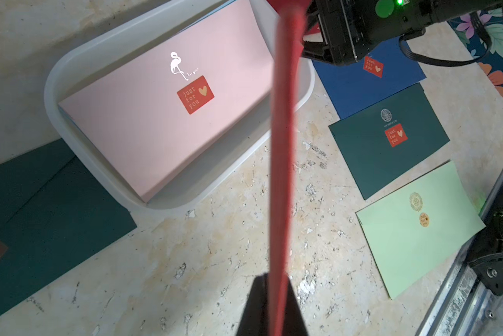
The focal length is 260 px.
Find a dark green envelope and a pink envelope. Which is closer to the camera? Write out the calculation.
Dark green envelope: pixel (378, 161), depth ~ 39.0 cm
Pink envelope: pixel (152, 113), depth ~ 26.2 cm
Depths: 26.2 < 39.0
Closer: pink envelope
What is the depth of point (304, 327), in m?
0.071
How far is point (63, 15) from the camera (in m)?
0.293
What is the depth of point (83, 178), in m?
0.255
